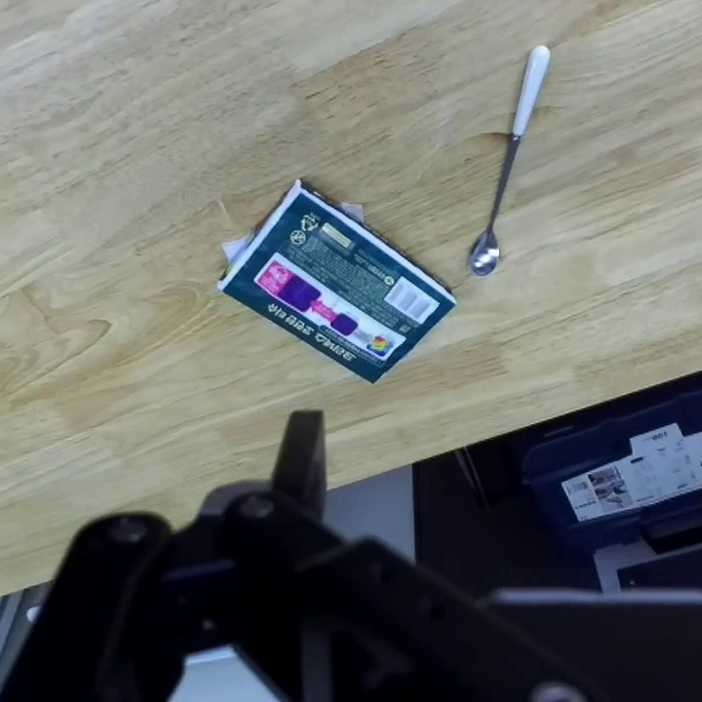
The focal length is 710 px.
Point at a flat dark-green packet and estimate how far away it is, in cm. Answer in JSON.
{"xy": [336, 293], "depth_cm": 56.7}
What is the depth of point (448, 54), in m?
0.490
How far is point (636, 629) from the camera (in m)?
0.091
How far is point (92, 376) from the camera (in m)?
0.657
